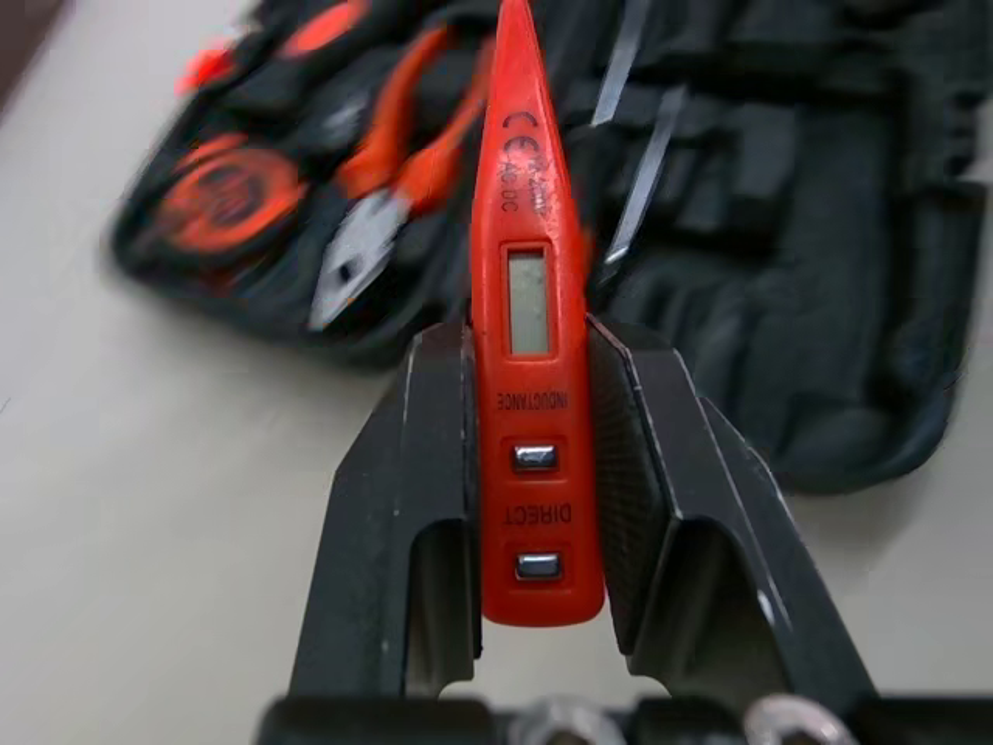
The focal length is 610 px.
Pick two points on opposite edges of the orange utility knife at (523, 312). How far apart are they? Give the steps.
Physical size ≈ 1.6 cm
Edges: (472, 315), (583, 310)
Size in pixels = sqrt((583 - 472)^2 + (315 - 310)^2) = 111 px
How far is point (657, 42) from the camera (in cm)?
26.1
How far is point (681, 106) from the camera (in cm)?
24.7
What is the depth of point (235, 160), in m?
0.257
